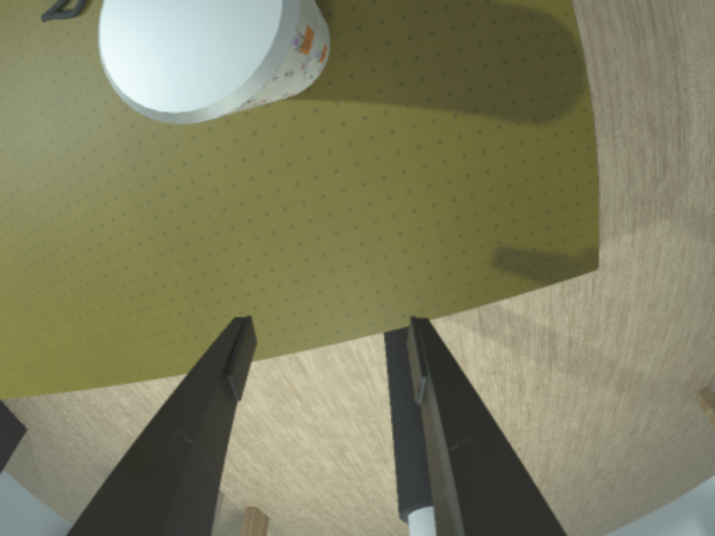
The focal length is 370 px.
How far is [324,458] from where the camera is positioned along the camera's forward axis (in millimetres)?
1432

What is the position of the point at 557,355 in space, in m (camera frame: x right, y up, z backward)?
(0.715, -0.312, -1.150)

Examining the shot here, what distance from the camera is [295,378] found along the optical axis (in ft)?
3.881

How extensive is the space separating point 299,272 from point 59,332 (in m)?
0.281

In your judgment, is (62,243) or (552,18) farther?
(62,243)

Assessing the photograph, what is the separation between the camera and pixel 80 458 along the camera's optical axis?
1.654m

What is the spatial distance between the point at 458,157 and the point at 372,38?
0.089m

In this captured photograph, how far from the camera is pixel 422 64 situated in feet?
0.617

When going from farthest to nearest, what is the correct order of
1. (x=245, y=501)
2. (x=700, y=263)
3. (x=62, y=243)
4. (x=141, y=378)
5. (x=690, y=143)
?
(x=245, y=501), (x=700, y=263), (x=690, y=143), (x=141, y=378), (x=62, y=243)

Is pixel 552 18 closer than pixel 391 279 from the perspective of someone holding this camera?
Yes

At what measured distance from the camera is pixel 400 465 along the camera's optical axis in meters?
0.478

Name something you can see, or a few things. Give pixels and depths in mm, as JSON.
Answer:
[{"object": "can", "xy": [210, 53], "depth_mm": 82}]

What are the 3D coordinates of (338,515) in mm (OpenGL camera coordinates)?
(-108, -1414, -1761)

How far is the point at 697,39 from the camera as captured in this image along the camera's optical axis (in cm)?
59.8

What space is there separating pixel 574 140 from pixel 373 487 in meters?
1.797

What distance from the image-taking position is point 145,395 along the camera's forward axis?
1265 millimetres

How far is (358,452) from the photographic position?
140.8cm

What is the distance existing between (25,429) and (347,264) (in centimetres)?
277.3
